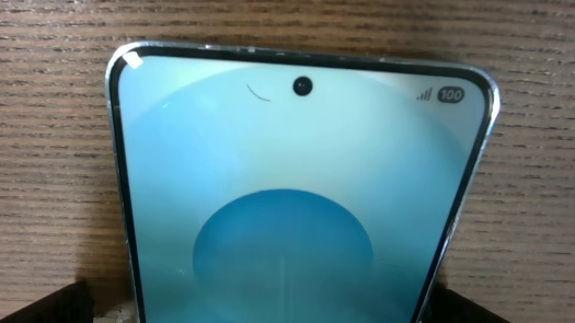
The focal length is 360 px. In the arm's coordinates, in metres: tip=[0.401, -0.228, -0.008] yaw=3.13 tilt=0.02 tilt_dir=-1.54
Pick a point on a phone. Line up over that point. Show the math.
Phone: pixel (299, 154)
Going straight down, the gripper lands at: (261, 305)
Error right in the picture ≈ 0.007 m
Error up in the picture ≈ 0.045 m
Picture right, in the arm's axes = (cos(yaw), sin(yaw)) = (cos(3.13), sin(3.13)) = (-1.000, 0.012)
Picture up, in the arm's axes = (-sin(yaw), cos(yaw)) = (-0.012, -1.000)
Move = error right · picture right + error up · picture up = 0.007 · (-1.000, 0.012) + 0.045 · (-0.012, -1.000) = (-0.008, -0.045) m
Target = tip + move = (0.401, -0.228) + (-0.008, -0.045) = (0.393, -0.273) m
Length of the move = √((-0.008)² + (-0.045)²) = 0.046 m
Already lined up (within 0.02 m)? 0.046 ≥ 0.02, so no
